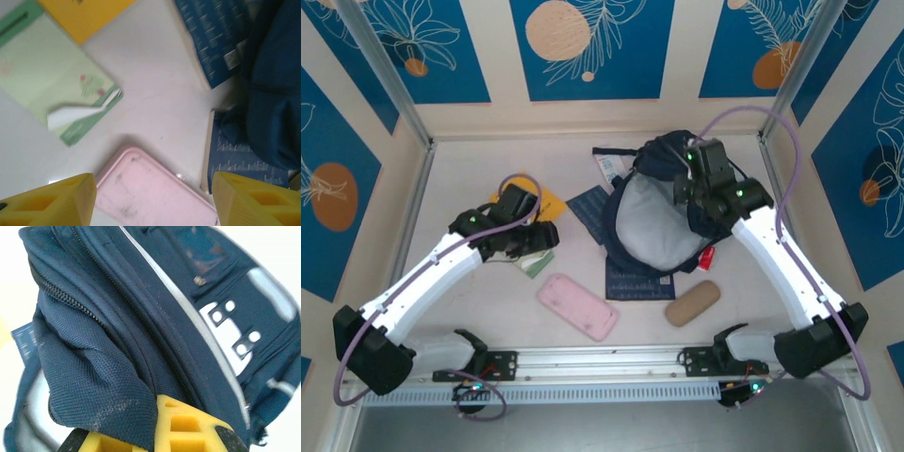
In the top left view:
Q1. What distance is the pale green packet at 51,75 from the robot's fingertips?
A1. 176 mm.

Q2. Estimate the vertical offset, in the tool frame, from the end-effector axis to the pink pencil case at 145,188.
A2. 131 mm down.

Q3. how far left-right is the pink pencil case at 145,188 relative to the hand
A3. 9 mm to the left.

